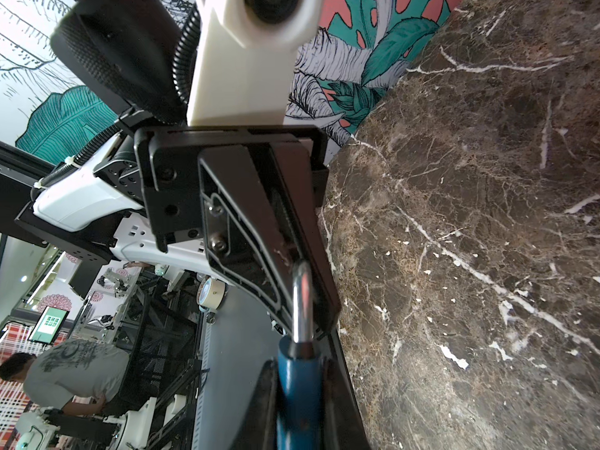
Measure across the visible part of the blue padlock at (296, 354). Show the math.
Physical span ≈ 1.3 cm
Opposite edges: (277, 354), (320, 355)
Span in the image = √((320 − 277)² + (355 − 354)²) = 43 px
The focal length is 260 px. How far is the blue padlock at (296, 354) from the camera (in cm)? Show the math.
Depth = focal length × physical span / span in the image = 260 × 1.3 / 43 = 7.9 cm
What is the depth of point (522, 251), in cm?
26.4
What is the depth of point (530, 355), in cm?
22.9
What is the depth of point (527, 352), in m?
0.232
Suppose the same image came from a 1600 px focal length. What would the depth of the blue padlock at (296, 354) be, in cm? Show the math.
Depth = focal length × physical span / span in the image = 1600 × 1.3 / 43 = 48.4 cm
